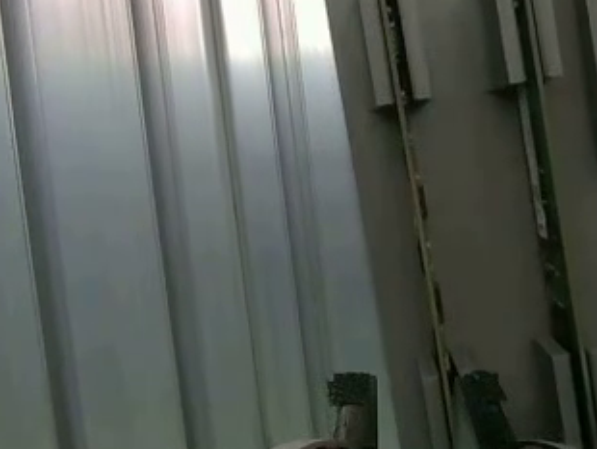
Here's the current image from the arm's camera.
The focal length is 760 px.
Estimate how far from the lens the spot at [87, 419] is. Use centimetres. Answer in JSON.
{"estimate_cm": 24.5}
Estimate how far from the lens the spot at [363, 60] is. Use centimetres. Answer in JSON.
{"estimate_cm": 22.1}
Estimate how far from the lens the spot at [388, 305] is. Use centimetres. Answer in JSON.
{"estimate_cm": 22.8}
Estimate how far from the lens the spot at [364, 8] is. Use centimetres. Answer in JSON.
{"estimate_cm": 20.4}
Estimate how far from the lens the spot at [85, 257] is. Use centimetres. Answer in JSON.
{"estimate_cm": 24.0}
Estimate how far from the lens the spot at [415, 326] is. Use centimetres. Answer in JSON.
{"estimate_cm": 22.6}
